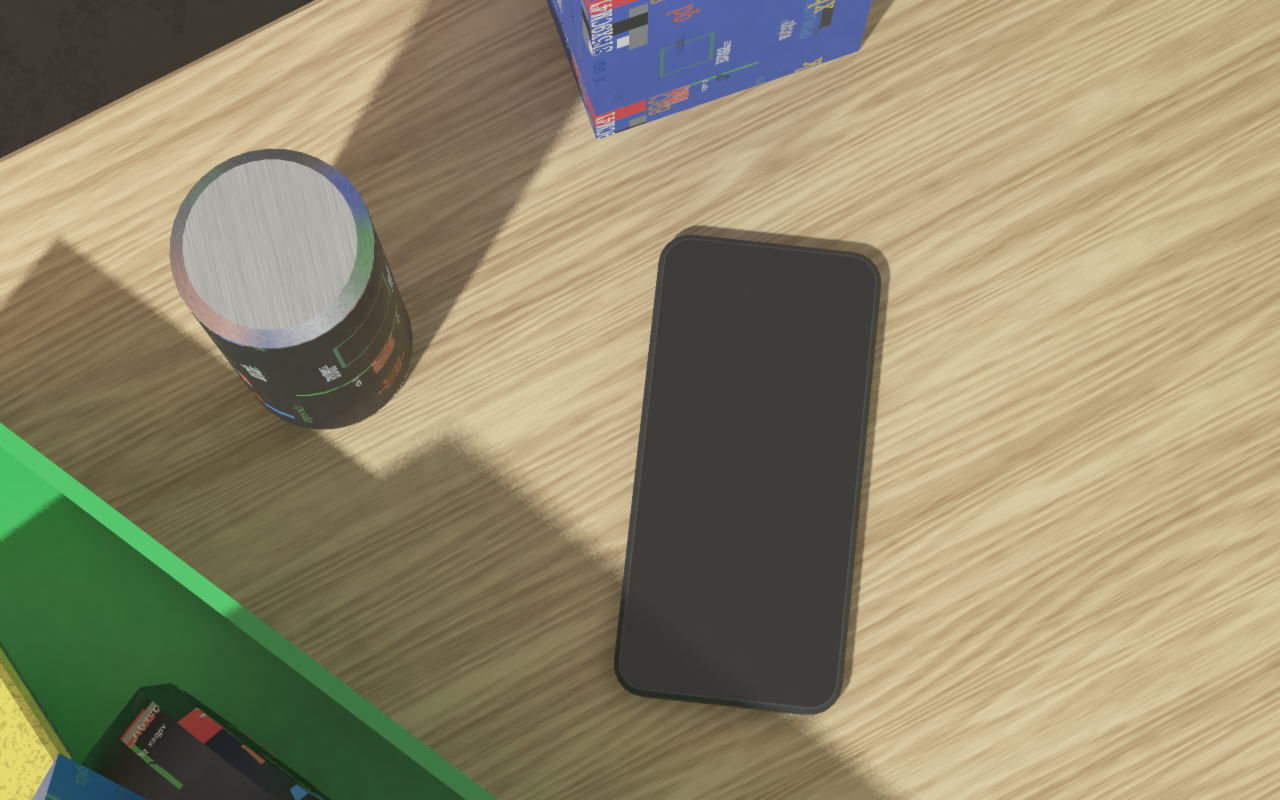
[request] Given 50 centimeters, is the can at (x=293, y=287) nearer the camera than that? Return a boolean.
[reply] False
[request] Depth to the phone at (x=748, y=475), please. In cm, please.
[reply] That's 82.9 centimeters.
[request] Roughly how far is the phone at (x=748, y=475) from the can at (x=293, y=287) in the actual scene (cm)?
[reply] approx 17.7 centimeters
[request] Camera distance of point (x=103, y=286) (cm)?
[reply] Somewhere near 84.7 centimeters.
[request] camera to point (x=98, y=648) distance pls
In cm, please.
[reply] 82.4 centimeters, roughly.
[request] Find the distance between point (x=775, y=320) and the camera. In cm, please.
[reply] The depth is 83.7 centimeters.
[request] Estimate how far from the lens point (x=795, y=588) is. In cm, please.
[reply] Roughly 82.3 centimeters.
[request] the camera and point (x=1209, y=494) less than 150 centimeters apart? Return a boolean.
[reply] True
